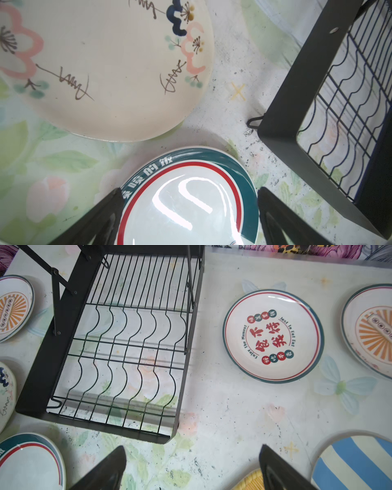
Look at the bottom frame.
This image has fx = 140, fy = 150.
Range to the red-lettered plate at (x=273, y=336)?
0.300 metres
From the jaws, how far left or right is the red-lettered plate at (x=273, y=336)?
right 0.182 metres
